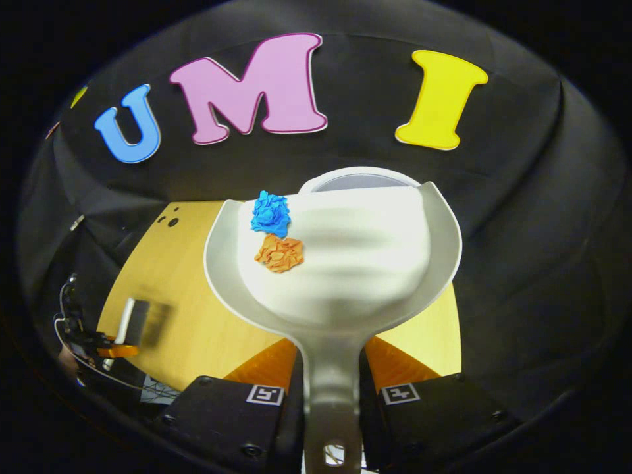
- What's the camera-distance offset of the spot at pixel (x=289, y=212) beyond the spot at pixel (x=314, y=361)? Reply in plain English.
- It's 0.115 m deeper.
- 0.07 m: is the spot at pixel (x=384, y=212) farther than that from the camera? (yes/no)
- Yes.
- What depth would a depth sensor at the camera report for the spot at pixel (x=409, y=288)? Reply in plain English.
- Estimated at 0.138 m.
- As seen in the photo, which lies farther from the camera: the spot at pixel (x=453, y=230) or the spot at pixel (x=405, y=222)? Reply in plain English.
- The spot at pixel (x=405, y=222) is farther.
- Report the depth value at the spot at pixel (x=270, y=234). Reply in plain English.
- Close to 0.189 m.
